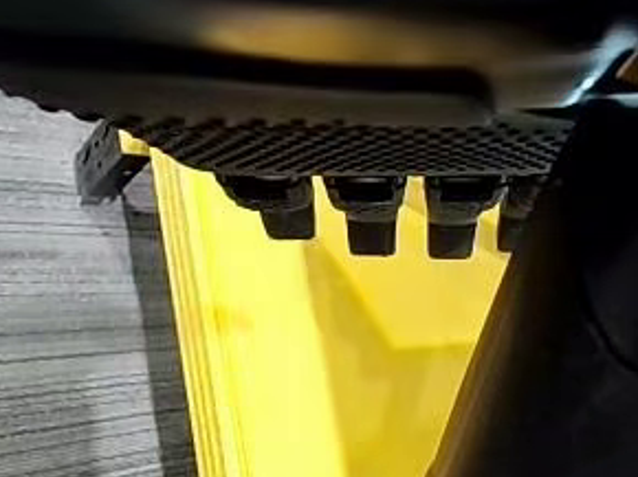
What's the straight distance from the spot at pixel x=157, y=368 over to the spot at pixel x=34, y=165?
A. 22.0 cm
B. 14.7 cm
A
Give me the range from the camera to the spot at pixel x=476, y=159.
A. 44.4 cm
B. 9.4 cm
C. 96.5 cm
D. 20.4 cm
B
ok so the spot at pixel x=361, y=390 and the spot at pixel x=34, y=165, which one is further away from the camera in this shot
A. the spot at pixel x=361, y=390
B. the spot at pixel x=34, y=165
B
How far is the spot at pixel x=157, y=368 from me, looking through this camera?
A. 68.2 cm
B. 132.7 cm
A
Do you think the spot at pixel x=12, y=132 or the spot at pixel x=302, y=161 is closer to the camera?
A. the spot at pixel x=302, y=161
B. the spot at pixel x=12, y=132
A
